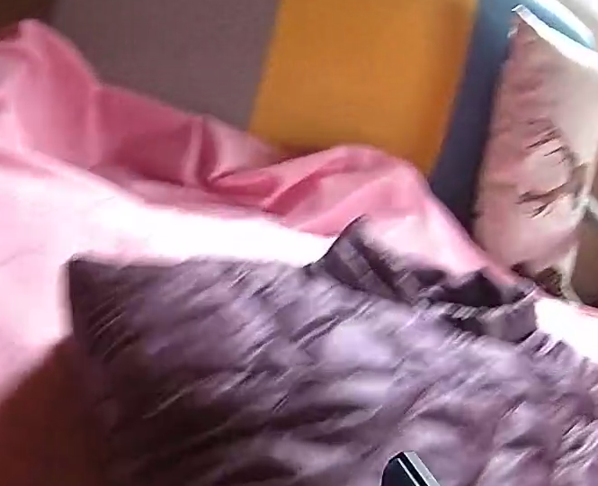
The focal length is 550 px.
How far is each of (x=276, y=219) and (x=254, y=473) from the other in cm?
70.0

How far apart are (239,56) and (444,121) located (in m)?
0.415

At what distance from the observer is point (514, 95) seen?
1.009m

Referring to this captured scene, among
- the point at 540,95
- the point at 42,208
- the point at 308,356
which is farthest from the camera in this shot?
the point at 540,95

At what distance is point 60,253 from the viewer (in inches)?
13.31

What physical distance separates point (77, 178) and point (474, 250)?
2.382ft

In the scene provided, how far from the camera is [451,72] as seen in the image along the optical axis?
103.0cm

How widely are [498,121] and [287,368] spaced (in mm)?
971

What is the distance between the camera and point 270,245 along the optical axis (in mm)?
442

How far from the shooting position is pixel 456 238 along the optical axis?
0.941 metres

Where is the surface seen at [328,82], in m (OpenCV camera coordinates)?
(0.061, -0.286, 0.977)

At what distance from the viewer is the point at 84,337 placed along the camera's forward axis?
0.746 feet

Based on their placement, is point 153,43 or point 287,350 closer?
point 287,350

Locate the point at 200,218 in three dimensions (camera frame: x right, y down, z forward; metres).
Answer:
(-0.079, -0.020, 0.446)

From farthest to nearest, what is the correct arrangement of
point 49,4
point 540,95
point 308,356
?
point 540,95 > point 49,4 > point 308,356

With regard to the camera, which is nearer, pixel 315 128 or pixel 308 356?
pixel 308 356

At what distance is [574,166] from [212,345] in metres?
1.043

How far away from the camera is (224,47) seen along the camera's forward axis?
2.993 feet

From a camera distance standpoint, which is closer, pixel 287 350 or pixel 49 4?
pixel 287 350

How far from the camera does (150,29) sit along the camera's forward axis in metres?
0.872

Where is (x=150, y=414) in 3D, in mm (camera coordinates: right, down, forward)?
(-53, 63, 193)

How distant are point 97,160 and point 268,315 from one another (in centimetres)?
71.6

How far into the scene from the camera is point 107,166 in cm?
85.8
